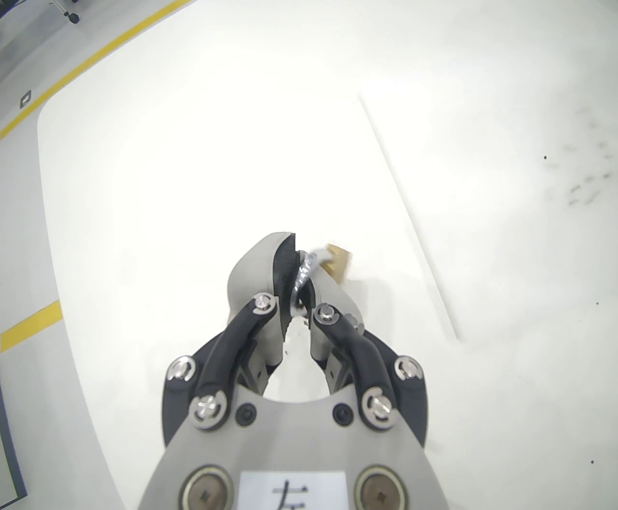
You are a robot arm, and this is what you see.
Find the depth of the surface at (66, 89).
A. 11.2 cm
B. 5.3 cm
C. 23.9 cm
C. 23.9 cm
How much farther than the surface at (445, 128) is the surface at (175, 95) from the camera?
A. 2.5 cm
B. 4.5 cm
C. 7.8 cm
B. 4.5 cm
How far from the camera would you say the surface at (136, 274) is?
A. 49.8 cm
B. 12.0 cm
C. 19.3 cm
D. 31.0 cm
C. 19.3 cm
